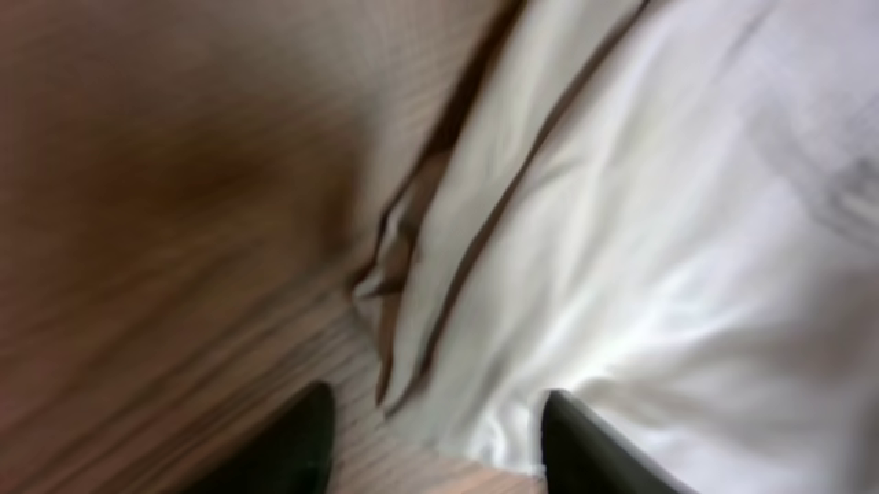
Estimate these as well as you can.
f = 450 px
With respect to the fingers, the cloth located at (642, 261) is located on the right.
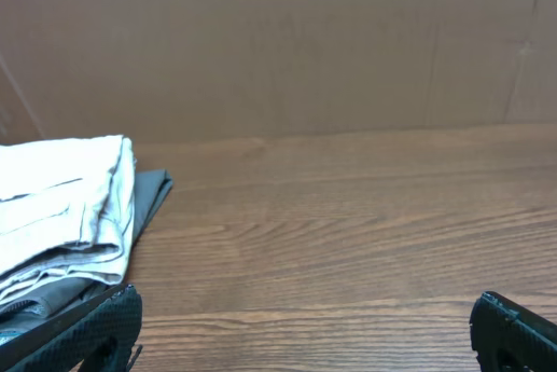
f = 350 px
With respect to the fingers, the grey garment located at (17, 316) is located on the left.
